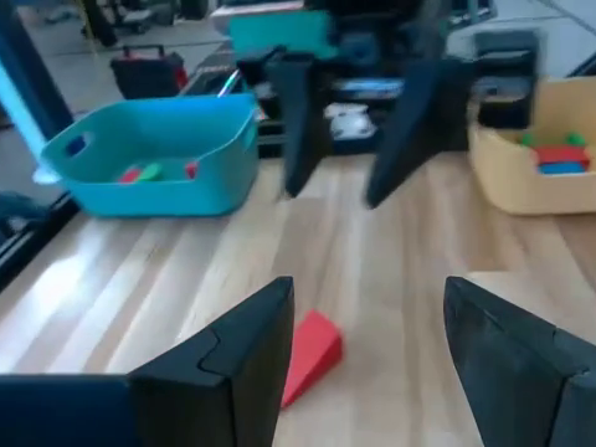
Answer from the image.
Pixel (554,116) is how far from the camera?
About 40.7 centimetres
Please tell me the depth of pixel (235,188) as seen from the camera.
About 42.4 centimetres
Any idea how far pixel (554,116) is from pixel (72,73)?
About 409.3 centimetres
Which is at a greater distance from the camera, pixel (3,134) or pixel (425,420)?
Pixel (3,134)
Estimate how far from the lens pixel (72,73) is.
About 365.0 centimetres
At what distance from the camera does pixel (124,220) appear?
About 45.4 centimetres
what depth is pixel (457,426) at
About 22.5 centimetres
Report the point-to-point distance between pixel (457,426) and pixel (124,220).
About 38.1 centimetres
